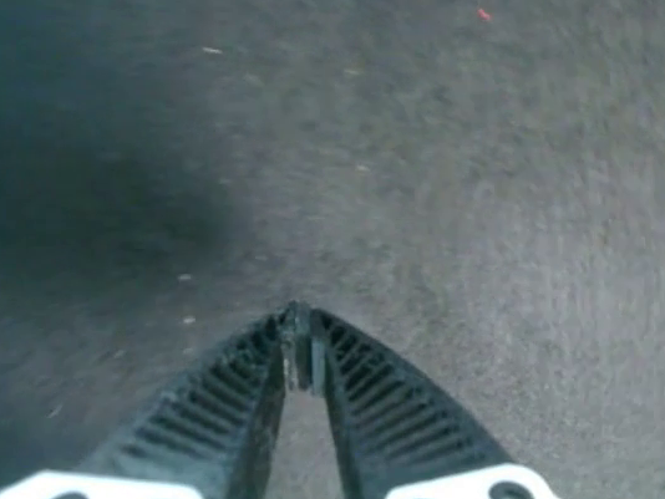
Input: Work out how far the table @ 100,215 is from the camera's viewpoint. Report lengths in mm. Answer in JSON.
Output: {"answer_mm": 156}
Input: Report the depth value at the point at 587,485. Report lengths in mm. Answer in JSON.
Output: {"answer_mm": 182}
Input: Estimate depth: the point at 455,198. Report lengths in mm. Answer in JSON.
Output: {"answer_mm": 160}
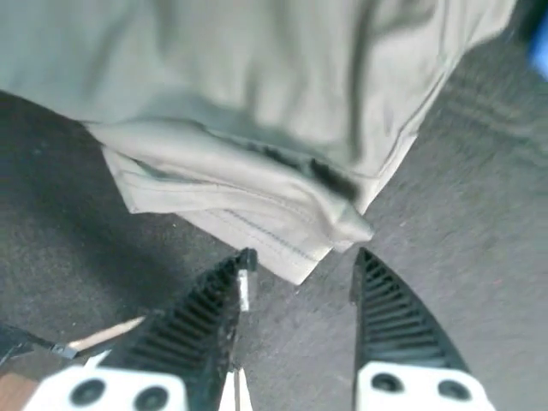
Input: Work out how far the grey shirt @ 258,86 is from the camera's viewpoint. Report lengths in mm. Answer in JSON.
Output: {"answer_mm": 177}
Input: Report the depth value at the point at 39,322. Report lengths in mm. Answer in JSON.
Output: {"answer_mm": 250}
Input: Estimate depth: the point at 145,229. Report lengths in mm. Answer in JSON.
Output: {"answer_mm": 218}
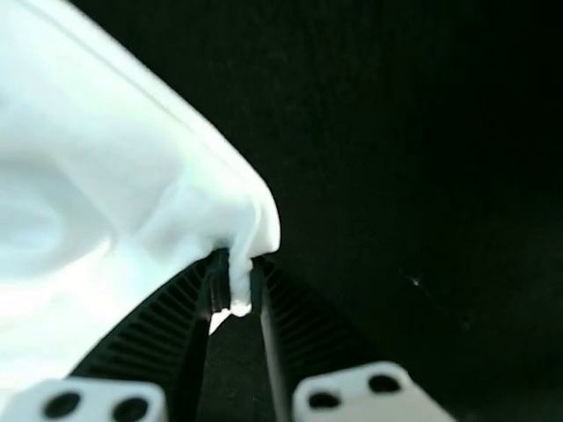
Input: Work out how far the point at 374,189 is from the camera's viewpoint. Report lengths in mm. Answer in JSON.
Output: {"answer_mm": 141}
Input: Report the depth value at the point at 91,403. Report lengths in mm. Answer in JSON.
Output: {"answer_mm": 79}
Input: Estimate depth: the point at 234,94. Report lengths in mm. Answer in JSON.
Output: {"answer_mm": 131}
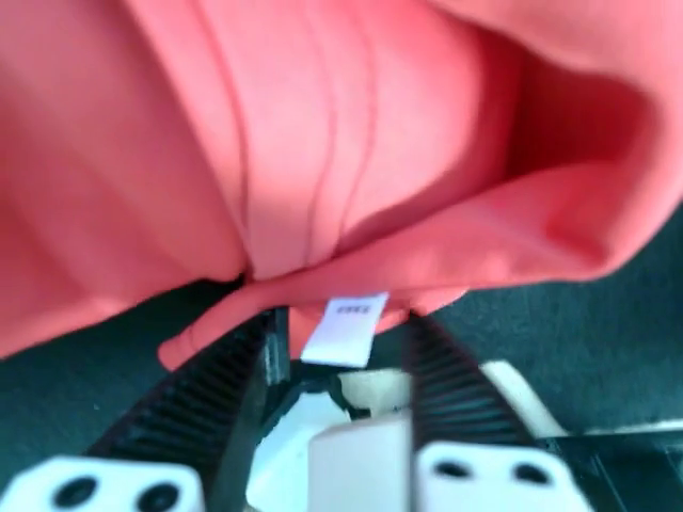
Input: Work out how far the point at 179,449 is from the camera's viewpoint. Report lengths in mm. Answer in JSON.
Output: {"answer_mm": 81}
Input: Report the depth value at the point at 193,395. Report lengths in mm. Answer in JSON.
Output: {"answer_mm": 91}
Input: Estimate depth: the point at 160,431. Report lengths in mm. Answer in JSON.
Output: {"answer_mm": 82}
